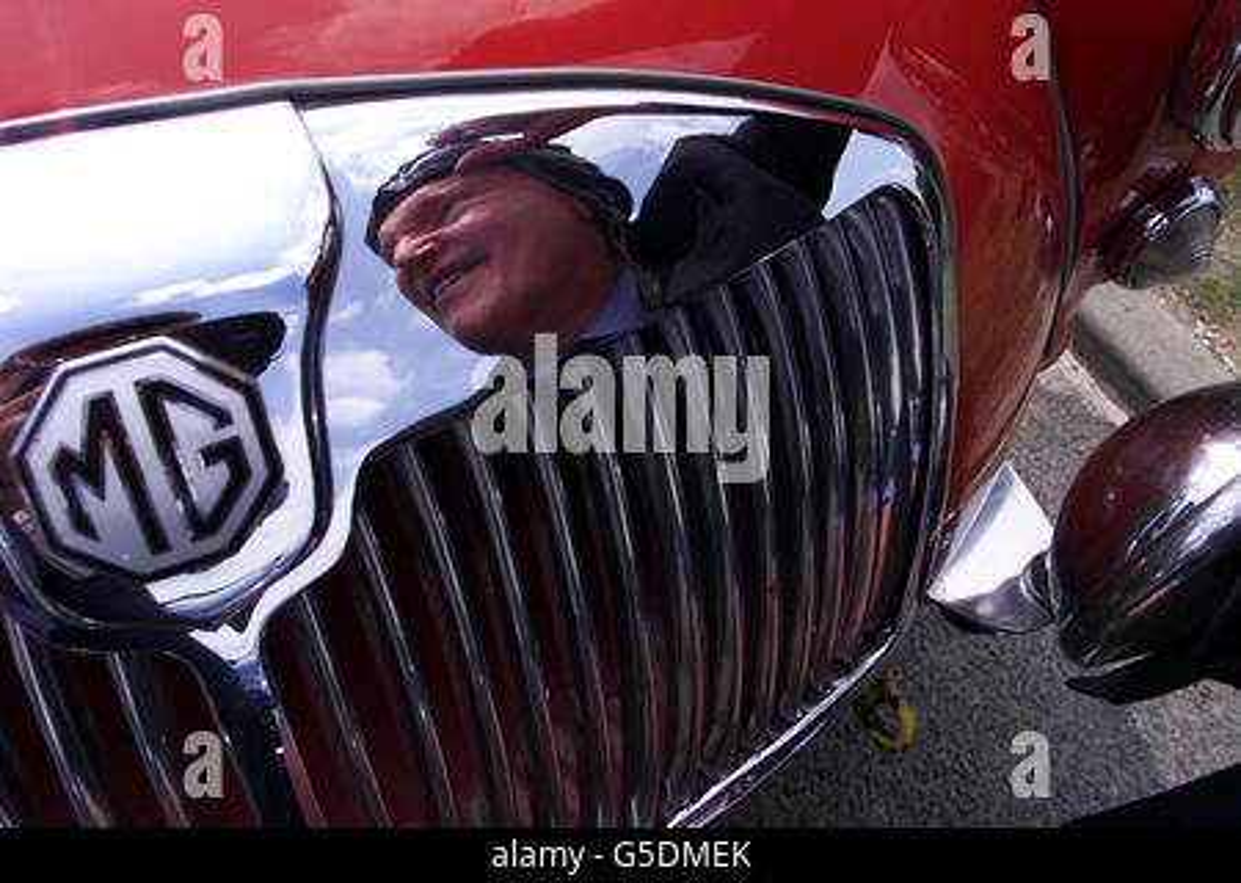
The camera depth at the vertical grille slat near (677,586) is 623 mm.
The camera depth at the mg badge is 501 mm.
The camera depth at the spot at pixel (737,114) is 575 mm.
